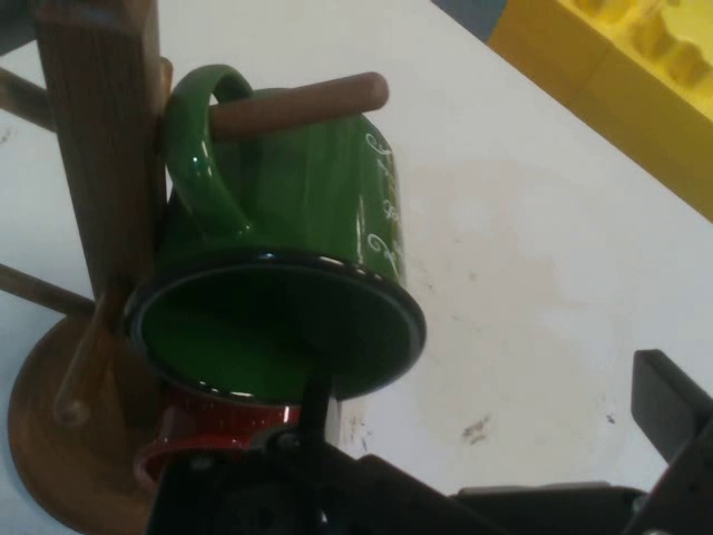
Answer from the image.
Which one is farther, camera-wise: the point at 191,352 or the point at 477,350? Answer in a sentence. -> It would be the point at 477,350.
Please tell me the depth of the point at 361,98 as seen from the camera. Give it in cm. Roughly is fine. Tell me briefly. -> Roughly 16 centimetres from the viewpoint.
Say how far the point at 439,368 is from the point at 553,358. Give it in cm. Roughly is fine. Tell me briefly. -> approx 9 centimetres
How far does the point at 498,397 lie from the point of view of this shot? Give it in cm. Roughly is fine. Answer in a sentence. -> I'd say 46 centimetres.
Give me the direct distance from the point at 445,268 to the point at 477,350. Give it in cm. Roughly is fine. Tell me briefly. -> Estimated: 7 centimetres.
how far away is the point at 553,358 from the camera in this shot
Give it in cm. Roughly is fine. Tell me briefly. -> Looks like 49 centimetres.
